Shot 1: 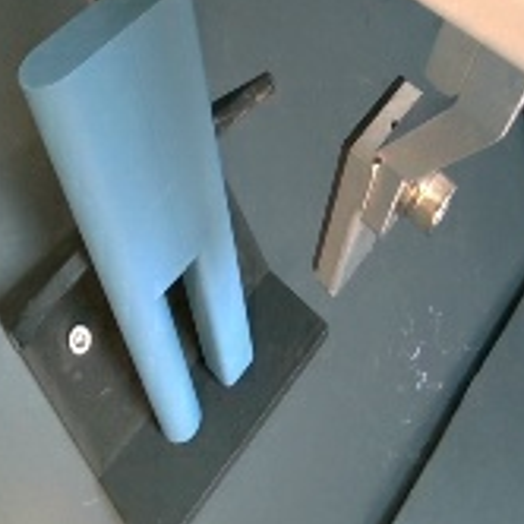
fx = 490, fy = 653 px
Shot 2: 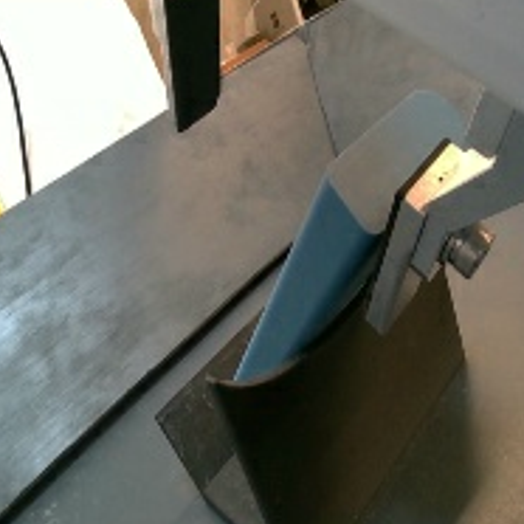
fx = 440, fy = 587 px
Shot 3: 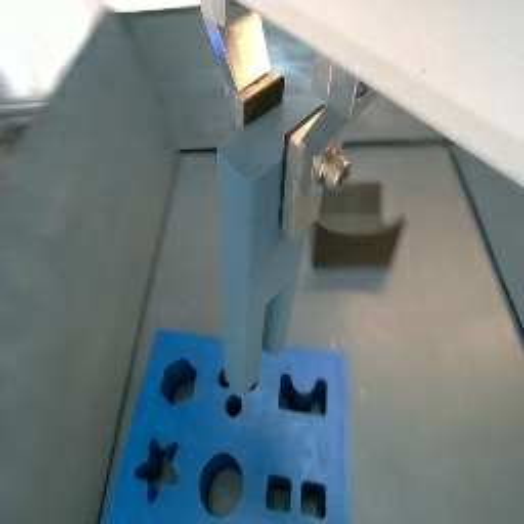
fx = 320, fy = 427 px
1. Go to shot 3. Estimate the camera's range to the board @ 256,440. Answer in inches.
The depth is 12.8 inches.
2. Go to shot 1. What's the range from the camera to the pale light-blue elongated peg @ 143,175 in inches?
5.8 inches or so.
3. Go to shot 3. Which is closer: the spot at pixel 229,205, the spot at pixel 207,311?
The spot at pixel 229,205, it seems.
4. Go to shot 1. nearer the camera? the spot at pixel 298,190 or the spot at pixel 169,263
That's the spot at pixel 169,263.
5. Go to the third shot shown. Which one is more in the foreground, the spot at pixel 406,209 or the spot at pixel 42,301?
The spot at pixel 42,301 is nearer the lens.
